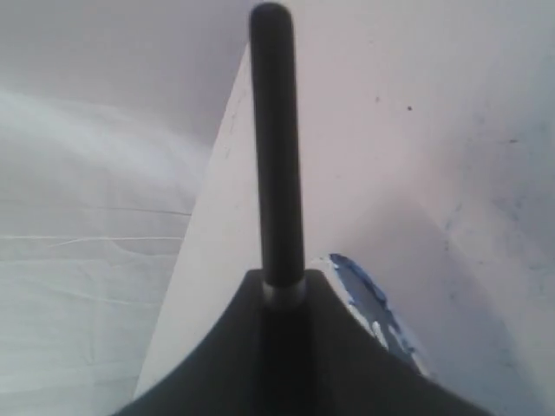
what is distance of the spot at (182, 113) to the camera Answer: about 47 centimeters
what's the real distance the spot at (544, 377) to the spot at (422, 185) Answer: about 8 centimeters
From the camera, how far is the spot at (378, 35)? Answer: about 21 centimeters
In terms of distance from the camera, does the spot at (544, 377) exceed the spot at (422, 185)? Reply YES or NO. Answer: NO
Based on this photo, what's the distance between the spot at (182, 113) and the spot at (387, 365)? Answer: about 43 centimeters
